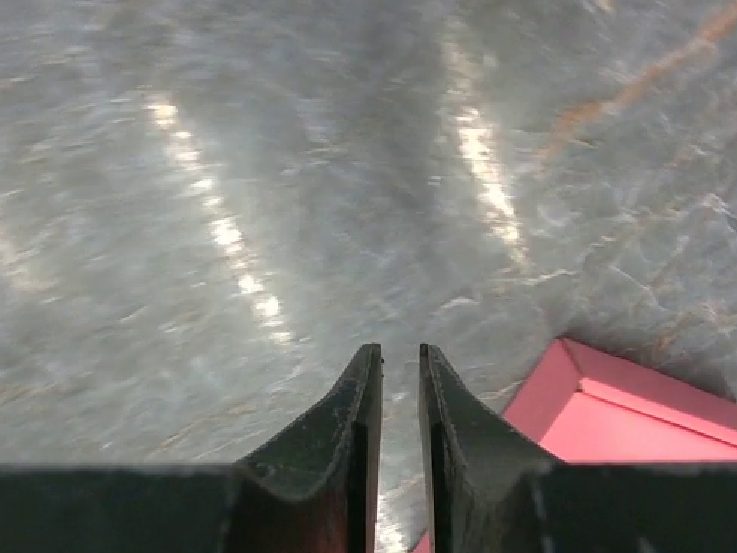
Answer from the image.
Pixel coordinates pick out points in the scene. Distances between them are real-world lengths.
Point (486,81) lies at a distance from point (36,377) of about 18.0 cm.
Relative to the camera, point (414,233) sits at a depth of 18.3 cm.
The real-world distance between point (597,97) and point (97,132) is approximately 14.2 cm.
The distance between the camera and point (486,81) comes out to 16.2 cm.
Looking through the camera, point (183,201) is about 18.0 cm away.
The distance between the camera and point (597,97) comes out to 16.3 cm.
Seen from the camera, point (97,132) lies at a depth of 17.1 cm.
